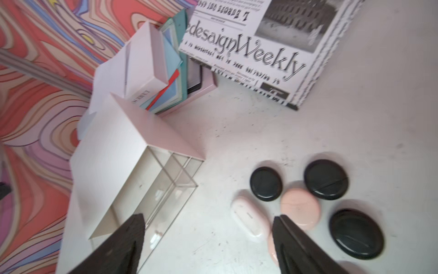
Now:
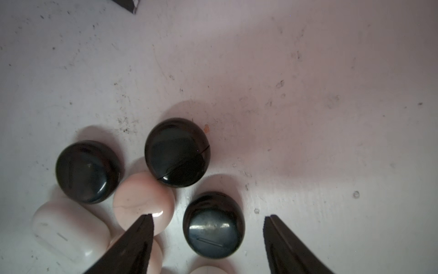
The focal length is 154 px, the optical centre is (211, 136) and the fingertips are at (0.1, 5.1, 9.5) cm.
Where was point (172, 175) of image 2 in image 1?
[323, 190]
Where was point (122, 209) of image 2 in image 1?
[289, 205]
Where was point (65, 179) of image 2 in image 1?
[255, 184]
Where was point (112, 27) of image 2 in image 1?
[284, 116]
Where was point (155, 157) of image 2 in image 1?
[312, 178]
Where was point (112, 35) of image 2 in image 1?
[284, 119]
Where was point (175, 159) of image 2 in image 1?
[325, 181]
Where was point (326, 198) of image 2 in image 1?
out of view
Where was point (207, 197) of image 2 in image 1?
[348, 210]
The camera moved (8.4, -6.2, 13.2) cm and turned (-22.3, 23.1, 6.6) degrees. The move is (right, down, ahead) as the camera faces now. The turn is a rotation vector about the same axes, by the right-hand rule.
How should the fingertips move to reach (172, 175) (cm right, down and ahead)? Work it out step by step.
Same point in image 1: (323, 190)
Lens distortion: small
Without the rotation = (323, 190) rotated by (22.3, -23.1, -6.6) degrees = (245, 116)
Disparity in x = 245 − 172 = 73 px
Pixels from centre = 245 − 211 = 34 px
Depth = (focal length × move right − pixels from centre × move ahead) ÷ disparity = (154 × 8.4 − 34 × 13.2) ÷ 73 = (1293.6 − 448.8) ÷ 73 = 844.8 ÷ 73 = 11.6 cm
Right of the camera ≈ -3.0 cm
Down from the camera ≈ 2.7 cm
Offset = (right, down, depth) − fingertips = (-3.0, 2.7, 11.6) − (0.1, 5.1, 9.5) = (-3.1, -2.4, 2.1) cm
Is that point where the fingertips would close? no
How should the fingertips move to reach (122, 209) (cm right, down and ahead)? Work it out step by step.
Same point in image 1: (289, 205)
Lens distortion: small
Without the rotation = (289, 205) rotated by (22.3, -23.1, -6.6) degrees = (221, 132)
Disparity in x = 221 − 122 = 99 px
Pixels from centre = 221 − 211 = 10 px
Depth = (focal length × move right − pixels from centre × move ahead) ÷ disparity = (154 × 8.4 − 10 × 13.2) ÷ 99 = (1293.6 − 132) ÷ 99 = 1161.6 ÷ 99 = 11.7 cm
Right of the camera ≈ -6.8 cm
Down from the camera ≈ 5.2 cm
Offset = (right, down, depth) − fingertips = (-6.8, 5.2, 11.7) − (0.1, 5.1, 9.5) = (-6.9, 0.1, 2.2) cm
Is that point where the fingertips would close? no
